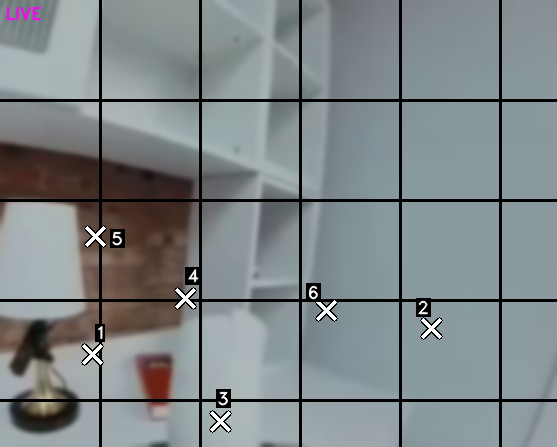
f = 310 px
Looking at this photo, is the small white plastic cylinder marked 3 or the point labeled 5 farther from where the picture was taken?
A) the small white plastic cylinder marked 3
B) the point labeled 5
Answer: B
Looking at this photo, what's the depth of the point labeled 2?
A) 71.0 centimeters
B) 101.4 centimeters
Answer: B
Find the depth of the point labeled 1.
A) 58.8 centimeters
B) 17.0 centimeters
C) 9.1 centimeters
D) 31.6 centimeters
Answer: A
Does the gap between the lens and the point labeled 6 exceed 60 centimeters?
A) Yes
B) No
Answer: A
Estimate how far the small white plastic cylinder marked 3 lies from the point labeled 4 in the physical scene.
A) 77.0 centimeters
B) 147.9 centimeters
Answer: A
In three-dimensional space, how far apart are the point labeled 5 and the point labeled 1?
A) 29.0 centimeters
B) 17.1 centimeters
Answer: A
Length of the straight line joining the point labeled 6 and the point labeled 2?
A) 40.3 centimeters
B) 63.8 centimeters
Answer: A
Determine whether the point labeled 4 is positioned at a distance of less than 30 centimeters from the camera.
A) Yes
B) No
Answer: B
